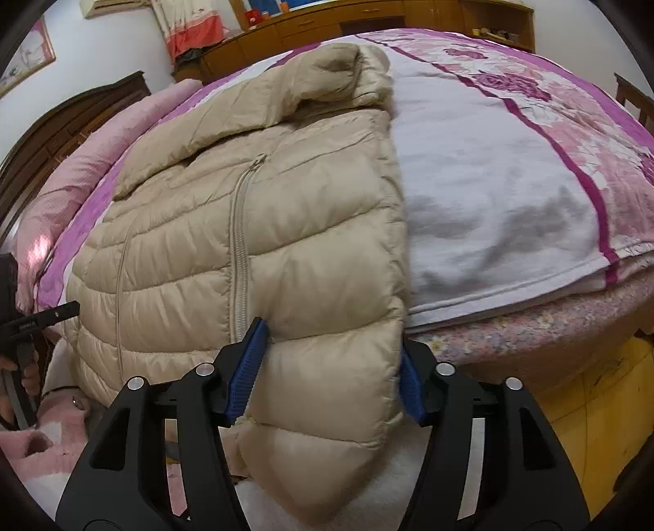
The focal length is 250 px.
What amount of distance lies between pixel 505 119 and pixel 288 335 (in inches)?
9.41

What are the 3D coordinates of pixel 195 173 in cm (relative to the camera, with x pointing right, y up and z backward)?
(-11.6, 8.0, -19.4)

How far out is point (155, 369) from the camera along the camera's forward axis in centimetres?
12.9

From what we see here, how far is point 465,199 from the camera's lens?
0.118m

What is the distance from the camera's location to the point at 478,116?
0.527 feet

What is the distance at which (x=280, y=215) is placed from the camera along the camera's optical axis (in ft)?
0.410

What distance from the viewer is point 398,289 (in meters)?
0.095

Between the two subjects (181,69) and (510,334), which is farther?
(181,69)

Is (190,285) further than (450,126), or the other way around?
(450,126)

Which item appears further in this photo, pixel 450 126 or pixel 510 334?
pixel 450 126

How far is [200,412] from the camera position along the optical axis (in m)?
0.054

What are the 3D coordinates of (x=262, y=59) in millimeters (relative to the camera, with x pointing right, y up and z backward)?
(-548, 1827, -1646)

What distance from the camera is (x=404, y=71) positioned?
0.275 m

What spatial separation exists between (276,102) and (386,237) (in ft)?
0.684

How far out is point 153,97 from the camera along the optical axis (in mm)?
977

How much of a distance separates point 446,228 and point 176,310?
162mm

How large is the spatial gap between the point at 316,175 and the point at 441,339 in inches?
4.15

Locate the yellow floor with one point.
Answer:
(592, 400)
